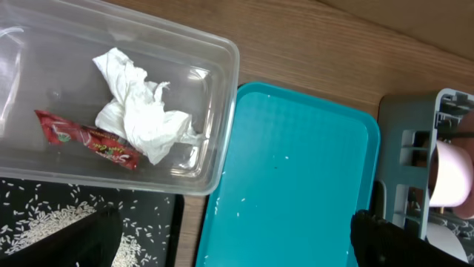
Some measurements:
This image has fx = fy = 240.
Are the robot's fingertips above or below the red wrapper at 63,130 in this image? The robot's fingertips appear below the red wrapper at 63,130 in the image.
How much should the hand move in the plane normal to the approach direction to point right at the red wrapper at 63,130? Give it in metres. It's 0.221 metres to the left and 0.056 metres down in the gripper's frame.
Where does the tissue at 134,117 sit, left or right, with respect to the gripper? Left, that's it.
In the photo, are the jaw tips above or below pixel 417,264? In the photo, the jaw tips are above pixel 417,264.
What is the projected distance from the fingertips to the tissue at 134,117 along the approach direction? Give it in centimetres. 20.9 centimetres ahead.
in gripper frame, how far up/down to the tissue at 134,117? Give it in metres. In the gripper's own frame, the vertical correction needed to align with the tissue at 134,117 is 0.041 metres down.
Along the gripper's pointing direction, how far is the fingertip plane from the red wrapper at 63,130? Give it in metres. Around 0.200 metres to go.
